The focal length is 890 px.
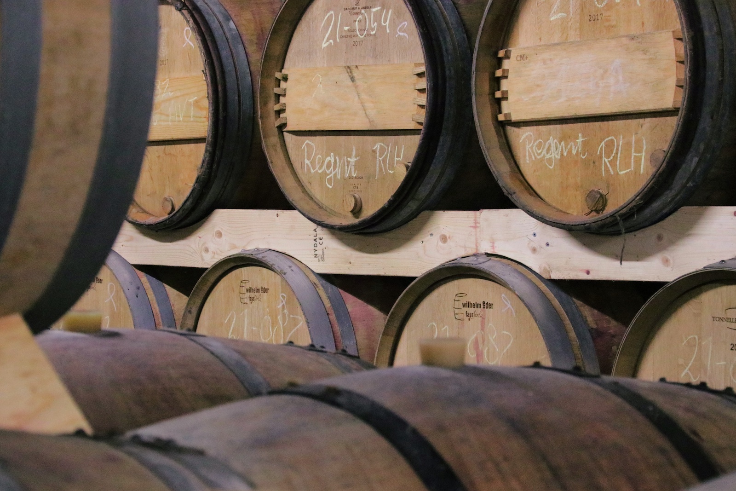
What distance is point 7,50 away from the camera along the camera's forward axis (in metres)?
1.03

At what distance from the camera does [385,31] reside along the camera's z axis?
324cm

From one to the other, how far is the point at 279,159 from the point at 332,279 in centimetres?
53

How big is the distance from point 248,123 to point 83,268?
272 cm

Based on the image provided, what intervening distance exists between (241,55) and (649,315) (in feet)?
6.90

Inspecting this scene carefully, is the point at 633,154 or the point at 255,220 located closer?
the point at 633,154

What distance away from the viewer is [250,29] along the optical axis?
3.94m

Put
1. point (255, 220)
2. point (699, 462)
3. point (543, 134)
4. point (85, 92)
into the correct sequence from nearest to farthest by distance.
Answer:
1. point (85, 92)
2. point (699, 462)
3. point (543, 134)
4. point (255, 220)

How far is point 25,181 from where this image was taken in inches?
42.0

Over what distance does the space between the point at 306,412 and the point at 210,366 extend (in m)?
0.88

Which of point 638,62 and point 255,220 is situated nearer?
point 638,62

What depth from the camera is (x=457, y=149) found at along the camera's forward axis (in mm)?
3117

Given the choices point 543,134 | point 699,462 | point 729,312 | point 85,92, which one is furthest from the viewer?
point 543,134

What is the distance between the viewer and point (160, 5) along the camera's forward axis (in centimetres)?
403

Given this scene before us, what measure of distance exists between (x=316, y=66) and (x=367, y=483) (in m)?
2.44

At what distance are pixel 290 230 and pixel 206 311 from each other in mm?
569

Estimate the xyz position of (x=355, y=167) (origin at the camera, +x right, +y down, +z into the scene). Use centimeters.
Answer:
(-5, -30, 338)

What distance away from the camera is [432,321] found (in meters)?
3.15

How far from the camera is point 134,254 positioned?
168 inches

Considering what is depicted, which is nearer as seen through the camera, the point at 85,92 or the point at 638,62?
the point at 85,92

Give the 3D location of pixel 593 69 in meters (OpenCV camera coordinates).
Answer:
(0.69, -0.54, 2.71)

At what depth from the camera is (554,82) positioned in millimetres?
2816

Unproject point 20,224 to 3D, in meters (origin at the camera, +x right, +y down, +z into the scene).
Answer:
(-0.42, -0.03, 1.09)
